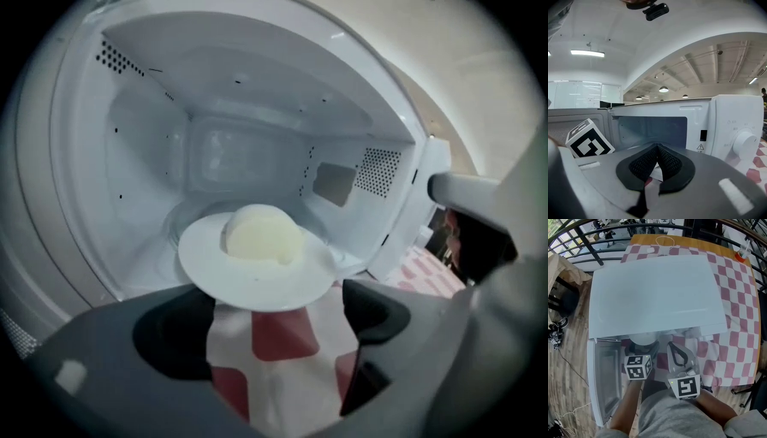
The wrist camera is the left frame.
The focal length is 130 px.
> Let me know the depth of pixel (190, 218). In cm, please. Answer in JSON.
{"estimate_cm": 16.6}
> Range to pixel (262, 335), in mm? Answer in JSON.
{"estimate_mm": 102}
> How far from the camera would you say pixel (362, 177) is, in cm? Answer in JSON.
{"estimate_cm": 17.6}
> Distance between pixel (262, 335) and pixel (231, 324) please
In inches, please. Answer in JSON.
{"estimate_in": 1.3}
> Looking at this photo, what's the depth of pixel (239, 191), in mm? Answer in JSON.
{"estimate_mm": 325}
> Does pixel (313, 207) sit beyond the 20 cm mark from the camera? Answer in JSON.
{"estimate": true}
